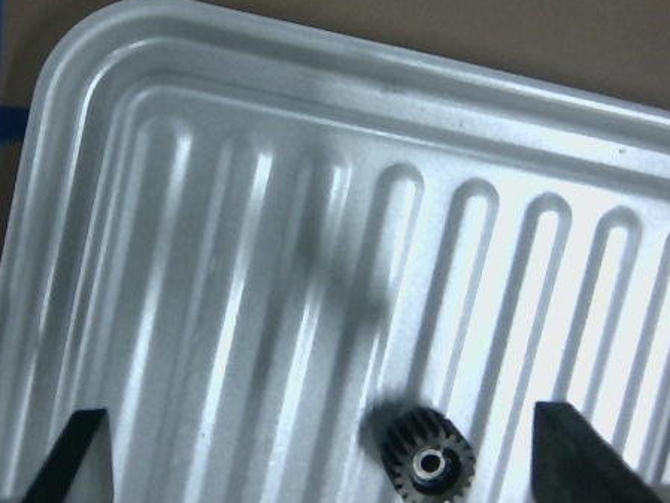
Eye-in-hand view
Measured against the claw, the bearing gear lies right.
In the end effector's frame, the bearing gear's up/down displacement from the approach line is 0.7 inches down.
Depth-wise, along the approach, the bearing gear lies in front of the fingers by 0.6 inches.
